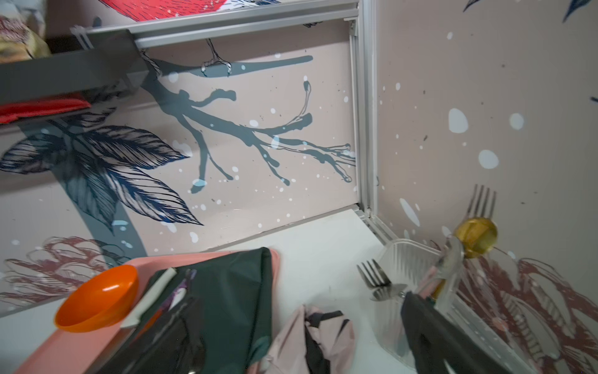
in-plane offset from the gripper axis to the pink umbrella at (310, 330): right 1.1 centimetres, down 17.3 centimetres
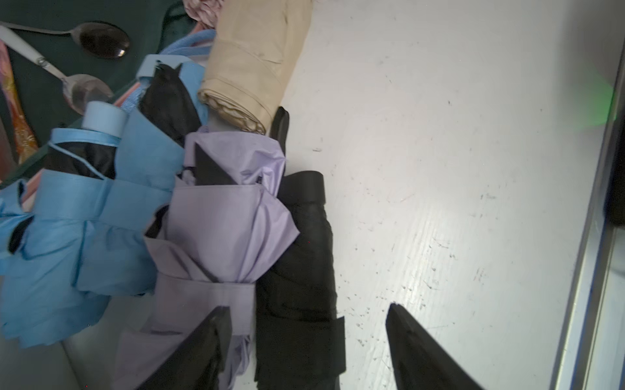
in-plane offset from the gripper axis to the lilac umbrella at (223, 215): left 5.4 centimetres, up 1.2 centimetres
